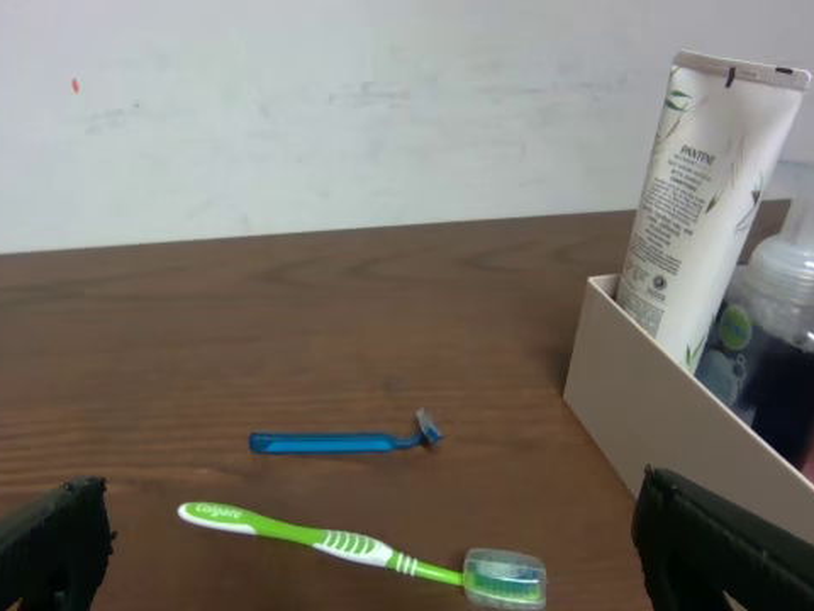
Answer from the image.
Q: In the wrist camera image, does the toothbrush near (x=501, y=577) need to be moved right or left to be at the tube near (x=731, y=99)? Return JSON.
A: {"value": "right"}
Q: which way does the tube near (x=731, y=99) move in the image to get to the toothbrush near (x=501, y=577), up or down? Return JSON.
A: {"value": "down"}
